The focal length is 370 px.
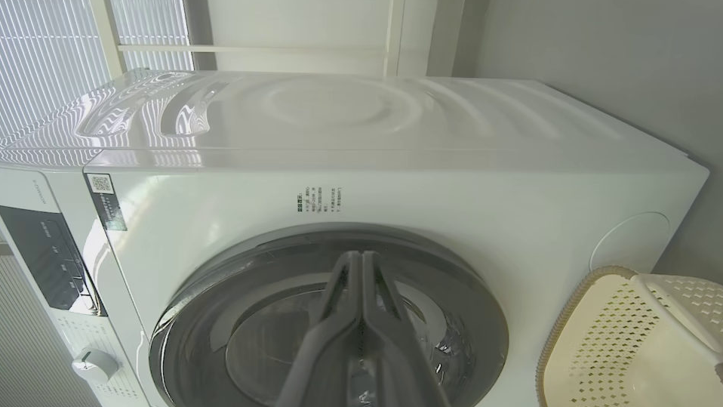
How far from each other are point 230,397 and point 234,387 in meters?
0.018

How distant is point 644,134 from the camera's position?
0.535 meters

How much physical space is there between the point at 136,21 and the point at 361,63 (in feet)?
2.372

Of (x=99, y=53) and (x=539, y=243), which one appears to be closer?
(x=539, y=243)

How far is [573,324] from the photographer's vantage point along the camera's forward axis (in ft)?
1.708

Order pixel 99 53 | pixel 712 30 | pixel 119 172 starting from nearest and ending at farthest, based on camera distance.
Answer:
pixel 119 172
pixel 712 30
pixel 99 53

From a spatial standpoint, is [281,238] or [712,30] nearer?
[281,238]

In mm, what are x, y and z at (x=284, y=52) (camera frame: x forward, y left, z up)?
(1273, 263, 503)

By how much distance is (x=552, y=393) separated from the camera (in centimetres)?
55.8

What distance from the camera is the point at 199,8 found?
1.182 m

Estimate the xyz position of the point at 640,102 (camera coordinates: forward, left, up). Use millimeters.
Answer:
(571, -415, 151)

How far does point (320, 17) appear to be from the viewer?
1.234 metres

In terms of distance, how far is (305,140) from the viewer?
0.435m

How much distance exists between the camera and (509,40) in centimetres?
95.1

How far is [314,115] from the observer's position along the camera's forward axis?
1.689 ft

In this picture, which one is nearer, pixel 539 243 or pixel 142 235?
pixel 142 235

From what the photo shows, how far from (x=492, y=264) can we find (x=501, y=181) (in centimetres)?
11.7

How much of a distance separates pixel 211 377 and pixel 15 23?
1319 mm

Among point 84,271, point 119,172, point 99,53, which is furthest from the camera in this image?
point 99,53

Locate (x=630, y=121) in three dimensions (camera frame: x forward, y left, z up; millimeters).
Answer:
(585, -411, 125)

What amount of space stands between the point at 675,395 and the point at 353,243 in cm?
50.6

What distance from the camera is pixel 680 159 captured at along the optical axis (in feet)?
1.492
